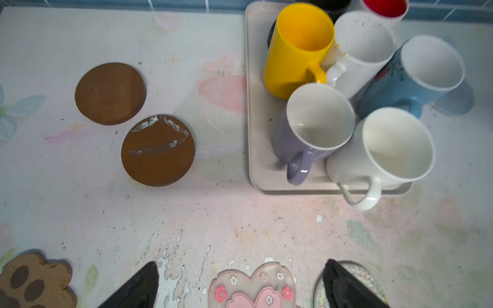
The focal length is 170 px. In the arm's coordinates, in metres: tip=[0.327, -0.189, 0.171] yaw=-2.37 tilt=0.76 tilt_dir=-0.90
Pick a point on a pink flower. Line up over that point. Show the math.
Pink flower: pixel (221, 294)
Going straight down, the gripper lands at: (227, 239)
Offset right in the image ≈ -0.008 m
Offset up in the image ≈ -0.065 m
Image right, in the arm's axes = (cos(yaw), sin(yaw)) = (cos(-2.37), sin(-2.37)) = (-0.717, -0.697)
Image up, in the arm's axes = (-sin(yaw), cos(yaw)) = (0.697, -0.717)
Move = offset right × image right + offset up × image up = -0.008 × (-0.717, -0.697) + (-0.065) × (0.697, -0.717) = (-0.040, 0.052) m
Target = tip + move = (0.327, -0.189) + (-0.040, 0.052) = (0.287, -0.137) m
Length of the move = √((-0.040)² + 0.052²) = 0.066 m
Lined up before the move (within 0.02 m)? 0.066 ≥ 0.02, so no
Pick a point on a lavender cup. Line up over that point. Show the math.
Lavender cup: pixel (298, 148)
Going straight down, the gripper lands at: (227, 239)
Offset right in the image ≈ 0.083 m
Offset up in the image ≈ 0.103 m
Image right, in the arm's axes = (cos(yaw), sin(yaw)) = (cos(-2.37), sin(-2.37)) = (-0.717, -0.697)
Image up, in the arm's axes = (-sin(yaw), cos(yaw)) = (0.697, -0.717)
Move = offset right × image right + offset up × image up = 0.083 × (-0.717, -0.697) + 0.103 × (0.697, -0.717) = (0.012, -0.132) m
Target = tip + move = (0.327, -0.189) + (0.012, -0.132) = (0.339, -0.321) m
Length of the move = √(0.012² + (-0.132)²) = 0.133 m
Lined up before the move (within 0.02 m)? 0.133 ≥ 0.02, so no
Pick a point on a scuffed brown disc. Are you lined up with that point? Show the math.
Scuffed brown disc: pixel (110, 91)
Going straight down, the gripper lands at: (227, 239)
Offset right in the image ≈ -0.202 m
Offset up in the image ≈ 0.223 m
Image right, in the arm's axes = (cos(yaw), sin(yaw)) = (cos(-2.37), sin(-2.37)) = (-0.717, -0.697)
Image up, in the arm's axes = (-sin(yaw), cos(yaw)) = (0.697, -0.717)
Move = offset right × image right + offset up × image up = -0.202 × (-0.717, -0.697) + 0.223 × (0.697, -0.717) = (0.300, -0.019) m
Target = tip + move = (0.327, -0.189) + (0.300, -0.019) = (0.627, -0.208) m
Length of the move = √(0.300² + (-0.019)²) = 0.301 m
Lined up (within 0.02 m)? 0.301 ≥ 0.02, so no
